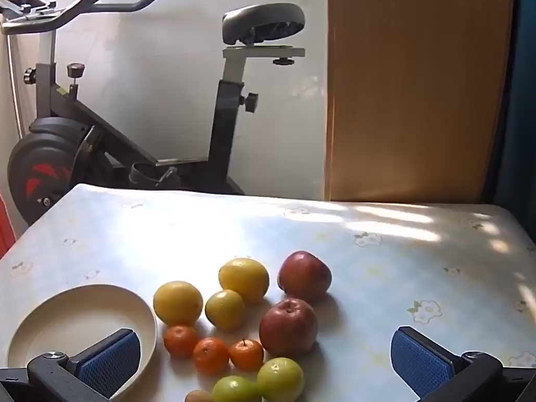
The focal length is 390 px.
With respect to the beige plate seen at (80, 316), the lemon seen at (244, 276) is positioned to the right in the frame.
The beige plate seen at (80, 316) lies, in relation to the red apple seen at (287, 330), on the left side of it in the image.
